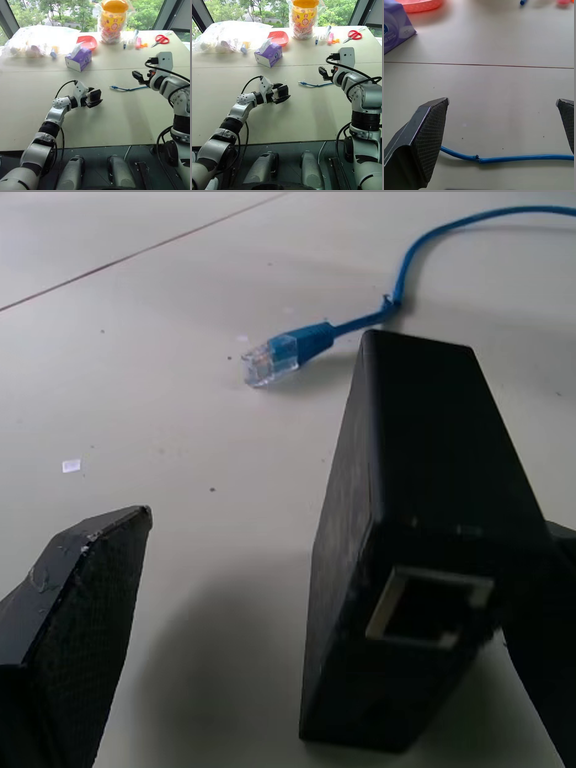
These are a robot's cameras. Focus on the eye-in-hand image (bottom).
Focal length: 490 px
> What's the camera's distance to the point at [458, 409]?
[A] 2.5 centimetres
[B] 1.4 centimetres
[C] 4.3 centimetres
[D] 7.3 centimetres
[D]
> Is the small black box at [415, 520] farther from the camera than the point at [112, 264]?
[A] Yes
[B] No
[B]
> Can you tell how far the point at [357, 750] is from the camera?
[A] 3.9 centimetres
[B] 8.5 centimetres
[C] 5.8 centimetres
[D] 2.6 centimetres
[B]
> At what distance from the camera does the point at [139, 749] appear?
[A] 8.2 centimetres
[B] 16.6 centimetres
[A]
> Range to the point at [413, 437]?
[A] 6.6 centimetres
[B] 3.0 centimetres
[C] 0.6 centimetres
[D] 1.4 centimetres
[A]
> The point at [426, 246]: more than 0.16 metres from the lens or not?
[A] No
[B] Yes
[B]
